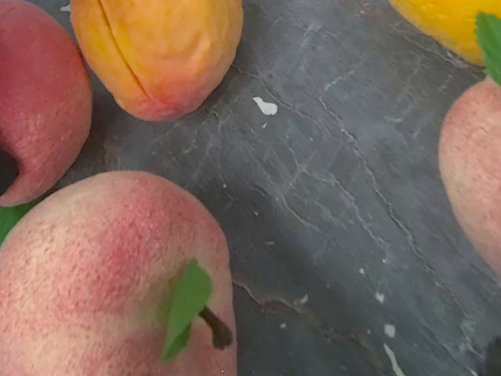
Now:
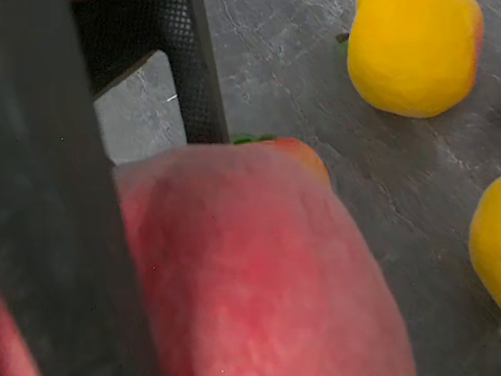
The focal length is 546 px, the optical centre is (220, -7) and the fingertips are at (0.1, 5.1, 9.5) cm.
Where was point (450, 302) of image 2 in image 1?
[378, 48]
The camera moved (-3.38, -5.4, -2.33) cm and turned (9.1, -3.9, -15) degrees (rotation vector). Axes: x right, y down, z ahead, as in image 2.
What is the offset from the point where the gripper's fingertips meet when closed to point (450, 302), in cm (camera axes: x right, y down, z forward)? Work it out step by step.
In image 1: (378, 48)
Lens distortion: small, but non-square pixels can throw off triangulation
Depth ≈ 25.3 cm
Right of the camera ≈ 10.7 cm
Down from the camera ≈ 13.4 cm
From the fingertips = (right, down, depth) − fingertips = (10.7, 13.4, 25.3) − (0.1, 5.1, 9.5) = (10.6, 8.3, 15.8) cm
Between the fingers? no
